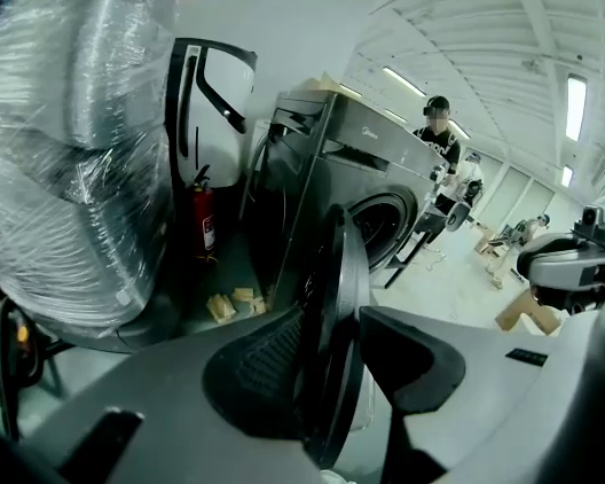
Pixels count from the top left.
- Is pixel (384, 135) less than 80 centimetres out from the lens?
- Yes
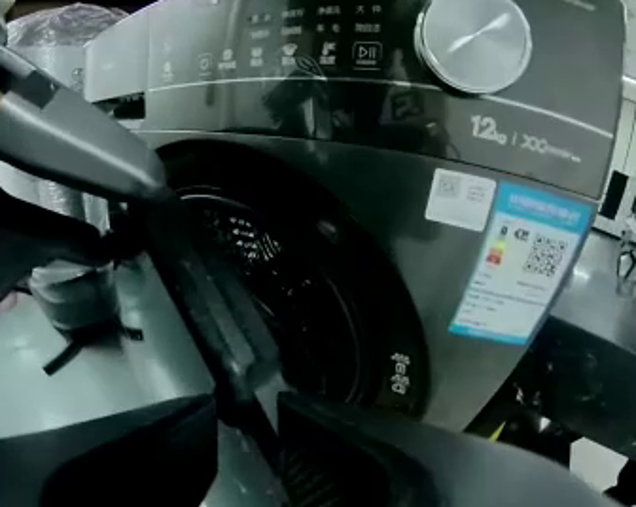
- Is pixel (483, 174) less than 28 centimetres out from the lens?
- Yes
